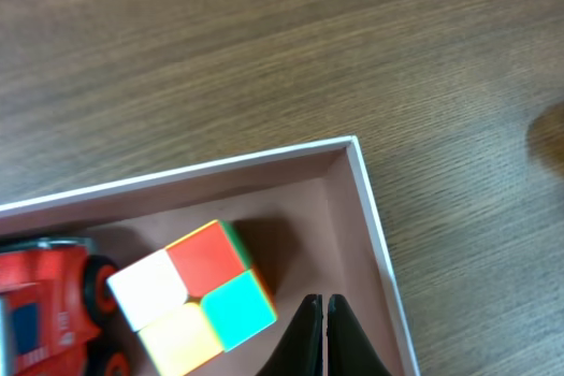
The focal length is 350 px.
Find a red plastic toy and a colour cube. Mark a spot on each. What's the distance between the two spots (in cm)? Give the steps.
Red plastic toy: at (49, 301), depth ≈ 13.8 cm
Colour cube: at (190, 292), depth ≈ 14.1 cm
Difference in the image plane ≈ 5.5 cm
Depth difference = 14.1 - 13.8 = 0.3 cm
Straight-line distance = √(difference in the image plane² + depth difference²) = √(5.5² + 0.3²) = 5.5 cm
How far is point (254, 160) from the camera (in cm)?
11.6
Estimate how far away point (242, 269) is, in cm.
14.4
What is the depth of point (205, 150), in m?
0.20
